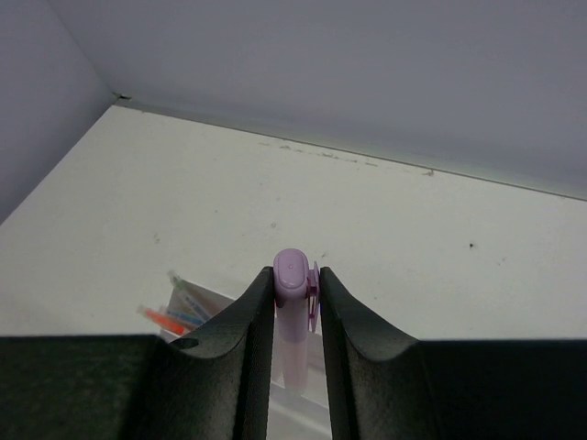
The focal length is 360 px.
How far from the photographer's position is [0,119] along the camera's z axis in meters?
0.620

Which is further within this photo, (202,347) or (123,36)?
(123,36)

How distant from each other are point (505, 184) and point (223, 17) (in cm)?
45.5

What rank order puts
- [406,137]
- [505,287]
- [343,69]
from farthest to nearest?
[406,137], [343,69], [505,287]

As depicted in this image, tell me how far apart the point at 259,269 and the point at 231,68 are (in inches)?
12.90

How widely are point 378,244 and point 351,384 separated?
0.422m

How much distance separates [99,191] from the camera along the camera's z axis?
61.9 centimetres

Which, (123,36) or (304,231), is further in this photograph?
(123,36)

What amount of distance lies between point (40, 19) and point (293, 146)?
50.9 cm

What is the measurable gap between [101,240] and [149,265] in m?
0.108

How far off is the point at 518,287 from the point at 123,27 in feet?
2.320

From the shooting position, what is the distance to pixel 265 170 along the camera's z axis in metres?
0.581

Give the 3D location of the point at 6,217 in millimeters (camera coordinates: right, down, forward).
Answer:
(-542, -15, 657)

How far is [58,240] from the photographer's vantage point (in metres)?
0.576

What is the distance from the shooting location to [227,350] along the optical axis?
0.217ft

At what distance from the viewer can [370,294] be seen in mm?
443

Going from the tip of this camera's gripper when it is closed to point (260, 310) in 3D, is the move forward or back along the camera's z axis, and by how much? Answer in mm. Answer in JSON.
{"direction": "back", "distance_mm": 51}

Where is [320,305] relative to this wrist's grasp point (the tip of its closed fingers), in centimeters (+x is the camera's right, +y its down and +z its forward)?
(0.9, 1.3, -0.9)

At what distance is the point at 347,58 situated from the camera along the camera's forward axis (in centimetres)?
47.3

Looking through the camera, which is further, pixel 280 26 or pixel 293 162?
pixel 293 162

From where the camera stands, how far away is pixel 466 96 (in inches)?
17.66

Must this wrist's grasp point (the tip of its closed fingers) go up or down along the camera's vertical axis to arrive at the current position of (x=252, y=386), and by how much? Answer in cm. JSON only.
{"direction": "down", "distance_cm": 1.9}

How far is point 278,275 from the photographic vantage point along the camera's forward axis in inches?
5.47

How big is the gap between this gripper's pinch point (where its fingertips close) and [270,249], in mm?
354

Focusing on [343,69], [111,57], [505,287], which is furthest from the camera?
[111,57]

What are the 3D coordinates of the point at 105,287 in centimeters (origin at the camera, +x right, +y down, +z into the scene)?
(-28.1, 8.9, 51.3)

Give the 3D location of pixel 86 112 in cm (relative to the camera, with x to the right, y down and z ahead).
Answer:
(-45.3, -24.0, 75.4)
